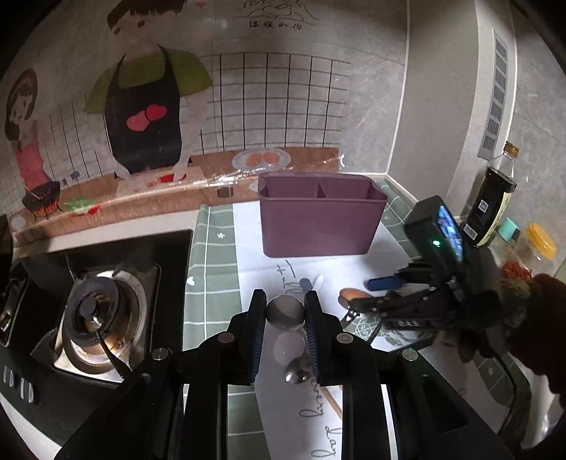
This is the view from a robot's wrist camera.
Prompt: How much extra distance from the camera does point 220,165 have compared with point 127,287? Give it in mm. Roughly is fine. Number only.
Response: 138

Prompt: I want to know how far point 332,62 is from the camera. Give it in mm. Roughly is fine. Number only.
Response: 303

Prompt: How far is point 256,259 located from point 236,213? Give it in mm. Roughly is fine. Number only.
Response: 130

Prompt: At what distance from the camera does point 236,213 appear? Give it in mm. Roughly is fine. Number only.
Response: 425

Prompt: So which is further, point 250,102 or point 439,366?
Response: point 250,102

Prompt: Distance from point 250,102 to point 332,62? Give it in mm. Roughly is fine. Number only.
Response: 178

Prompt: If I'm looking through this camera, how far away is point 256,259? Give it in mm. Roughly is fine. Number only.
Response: 338

